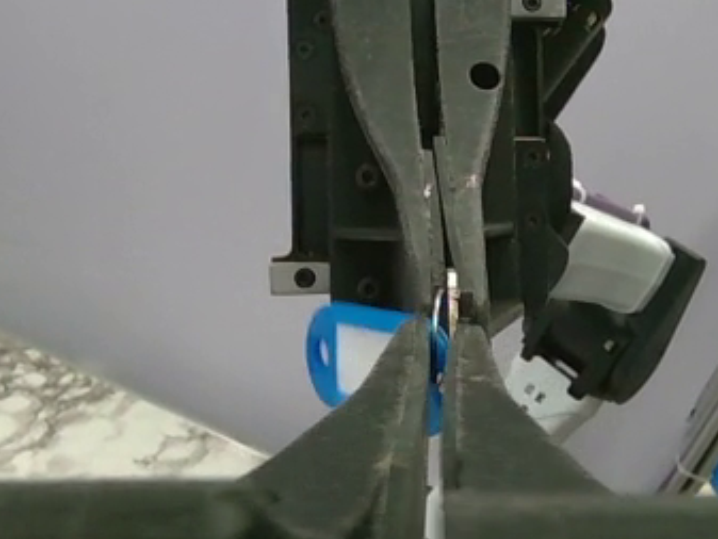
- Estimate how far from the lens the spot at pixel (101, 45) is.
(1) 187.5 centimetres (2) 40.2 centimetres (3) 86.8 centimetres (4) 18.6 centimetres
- 3
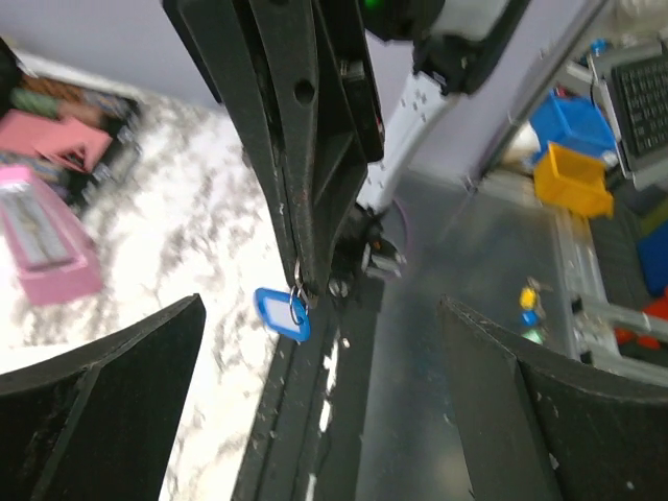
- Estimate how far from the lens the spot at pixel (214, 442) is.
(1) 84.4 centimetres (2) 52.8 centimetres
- 2
